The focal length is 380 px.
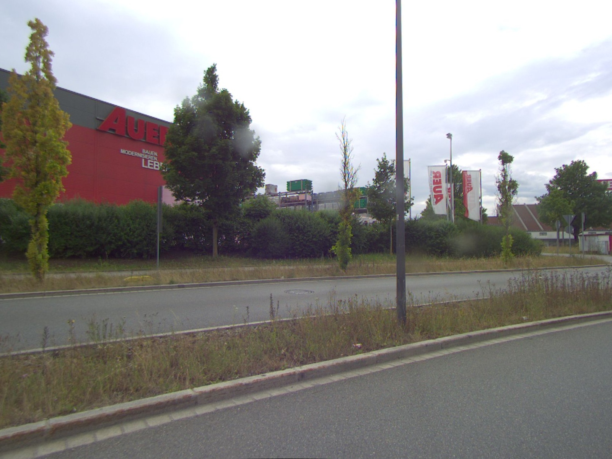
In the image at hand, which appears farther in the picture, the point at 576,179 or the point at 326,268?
the point at 576,179

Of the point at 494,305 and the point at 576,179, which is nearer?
the point at 494,305

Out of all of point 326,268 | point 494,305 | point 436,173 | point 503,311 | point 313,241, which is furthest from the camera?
point 436,173

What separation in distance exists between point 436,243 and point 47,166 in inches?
907

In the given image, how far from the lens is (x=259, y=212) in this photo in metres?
23.6

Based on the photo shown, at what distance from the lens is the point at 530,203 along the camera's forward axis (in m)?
57.3

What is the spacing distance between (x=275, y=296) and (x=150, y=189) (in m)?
27.1

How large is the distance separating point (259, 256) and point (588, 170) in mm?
53093

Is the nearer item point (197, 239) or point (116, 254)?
point (116, 254)

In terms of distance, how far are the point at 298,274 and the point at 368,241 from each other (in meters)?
16.0

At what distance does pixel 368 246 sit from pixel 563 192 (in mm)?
40172

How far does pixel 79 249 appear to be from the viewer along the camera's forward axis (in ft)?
52.9

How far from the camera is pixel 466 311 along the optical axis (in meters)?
6.85

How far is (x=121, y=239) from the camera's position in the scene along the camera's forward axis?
56.4 ft

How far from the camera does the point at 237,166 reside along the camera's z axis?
19.3 meters

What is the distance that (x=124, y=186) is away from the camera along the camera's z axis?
30310 millimetres

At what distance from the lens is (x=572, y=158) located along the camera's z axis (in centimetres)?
5436

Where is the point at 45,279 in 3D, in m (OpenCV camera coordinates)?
(-6.29, 1.16, 8.82)

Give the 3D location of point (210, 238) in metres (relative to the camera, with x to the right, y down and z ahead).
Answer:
(-5.51, 0.51, 21.34)

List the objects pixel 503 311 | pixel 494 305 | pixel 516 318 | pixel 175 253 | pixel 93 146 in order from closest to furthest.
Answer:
pixel 516 318, pixel 503 311, pixel 494 305, pixel 175 253, pixel 93 146

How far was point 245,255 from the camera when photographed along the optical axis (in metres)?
20.7

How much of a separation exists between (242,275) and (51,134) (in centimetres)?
615

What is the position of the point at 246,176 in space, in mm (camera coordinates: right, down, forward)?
(-2893, -2480, 18265)
